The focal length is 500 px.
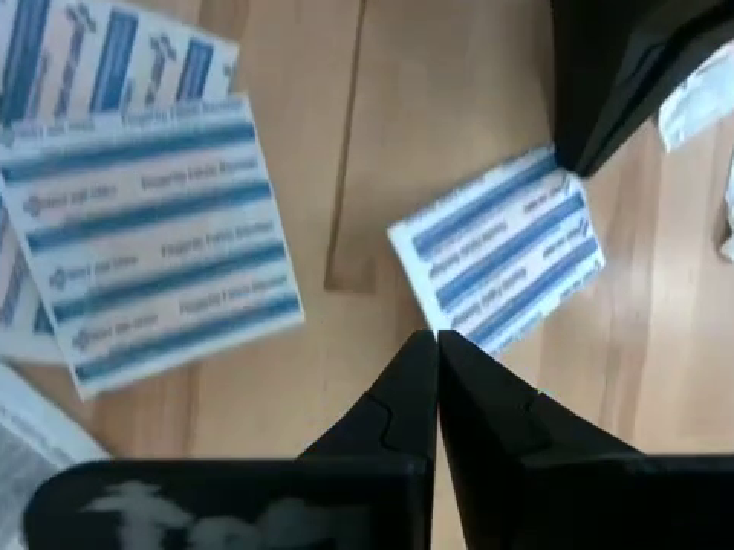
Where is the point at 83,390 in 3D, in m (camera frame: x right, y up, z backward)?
(-0.069, -0.028, -0.126)

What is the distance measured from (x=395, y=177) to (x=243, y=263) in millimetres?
52

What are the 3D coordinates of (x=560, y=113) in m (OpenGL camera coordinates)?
(0.068, 0.056, -0.169)

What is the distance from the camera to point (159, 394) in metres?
0.133

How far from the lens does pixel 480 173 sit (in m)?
0.166

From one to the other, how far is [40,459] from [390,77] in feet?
0.451

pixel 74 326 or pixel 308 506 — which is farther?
pixel 74 326

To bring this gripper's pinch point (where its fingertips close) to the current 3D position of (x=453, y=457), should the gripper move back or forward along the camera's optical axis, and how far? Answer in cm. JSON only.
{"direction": "back", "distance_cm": 1.9}

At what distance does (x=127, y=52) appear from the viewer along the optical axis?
0.125 m

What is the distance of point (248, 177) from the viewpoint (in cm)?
13.7

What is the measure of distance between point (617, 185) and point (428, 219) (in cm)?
8.7

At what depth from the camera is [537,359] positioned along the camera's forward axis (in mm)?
180

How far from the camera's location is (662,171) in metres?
0.200

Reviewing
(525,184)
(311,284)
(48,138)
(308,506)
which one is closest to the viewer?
(308,506)

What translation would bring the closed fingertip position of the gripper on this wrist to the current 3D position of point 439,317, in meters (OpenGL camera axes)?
(0.006, 0.004, -0.053)

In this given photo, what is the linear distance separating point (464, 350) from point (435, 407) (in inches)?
0.92

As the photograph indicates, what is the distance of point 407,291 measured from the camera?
15.8 cm

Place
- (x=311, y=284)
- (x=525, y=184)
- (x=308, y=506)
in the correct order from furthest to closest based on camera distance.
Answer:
1. (x=525, y=184)
2. (x=311, y=284)
3. (x=308, y=506)

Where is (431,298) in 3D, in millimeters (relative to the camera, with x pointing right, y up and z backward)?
(21, -8, -160)

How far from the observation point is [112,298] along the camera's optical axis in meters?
0.127

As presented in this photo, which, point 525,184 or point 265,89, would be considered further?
point 525,184

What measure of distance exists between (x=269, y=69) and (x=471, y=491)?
4.63 inches

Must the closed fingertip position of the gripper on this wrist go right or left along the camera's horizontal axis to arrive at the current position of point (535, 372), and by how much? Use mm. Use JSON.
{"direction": "right", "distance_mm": 44}

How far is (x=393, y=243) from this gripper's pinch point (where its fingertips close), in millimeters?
55

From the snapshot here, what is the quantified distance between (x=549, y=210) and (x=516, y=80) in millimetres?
47

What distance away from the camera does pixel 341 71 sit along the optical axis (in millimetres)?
146
